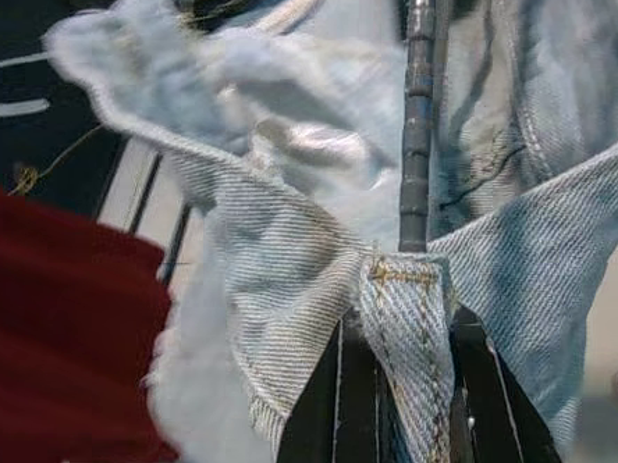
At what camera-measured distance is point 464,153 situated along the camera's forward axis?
0.627 ft

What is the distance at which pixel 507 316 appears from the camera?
0.114m

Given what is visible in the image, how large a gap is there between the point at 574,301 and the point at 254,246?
0.071 m

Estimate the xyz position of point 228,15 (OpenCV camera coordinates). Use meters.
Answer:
(-0.025, -0.069, 0.182)

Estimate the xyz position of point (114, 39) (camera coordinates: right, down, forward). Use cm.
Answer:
(-5.6, -5.6, 17.1)

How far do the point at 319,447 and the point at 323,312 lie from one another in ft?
0.167

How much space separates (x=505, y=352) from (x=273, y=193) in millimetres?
59

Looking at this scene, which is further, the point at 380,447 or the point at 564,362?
the point at 564,362

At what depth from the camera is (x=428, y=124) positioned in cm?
10.5

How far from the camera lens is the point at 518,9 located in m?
0.169

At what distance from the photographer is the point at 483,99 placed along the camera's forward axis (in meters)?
0.192

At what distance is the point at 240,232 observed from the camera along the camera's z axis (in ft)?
0.418

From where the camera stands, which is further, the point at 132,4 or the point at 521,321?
the point at 132,4

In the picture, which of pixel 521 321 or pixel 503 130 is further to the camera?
pixel 503 130

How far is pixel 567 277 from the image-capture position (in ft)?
0.375

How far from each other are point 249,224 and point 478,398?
0.067 meters

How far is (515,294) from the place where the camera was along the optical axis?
0.373ft
